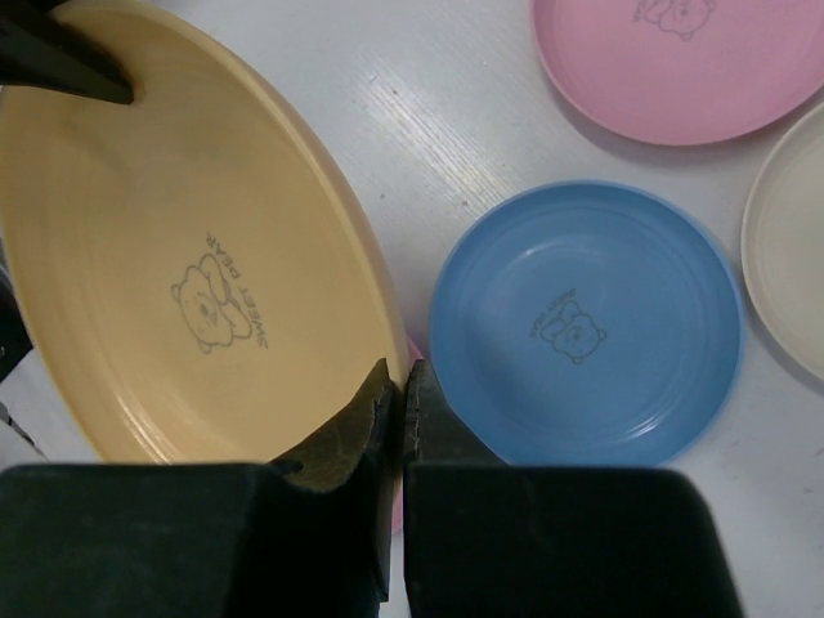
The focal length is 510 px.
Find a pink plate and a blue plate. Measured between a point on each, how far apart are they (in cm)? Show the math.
Pink plate: at (664, 71), depth: about 33.5 cm
Blue plate: at (587, 316), depth: about 34.8 cm
Difference across the image: about 17.1 cm
Depth difference = 34.8 - 33.5 = 1.3 cm
Distance = sqrt(difference across the image^2 + depth difference^2) = sqrt(17.1^2 + 1.3^2) = 17.1 cm
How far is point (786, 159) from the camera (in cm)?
31.5
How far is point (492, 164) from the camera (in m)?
0.365
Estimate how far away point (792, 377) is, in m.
0.324
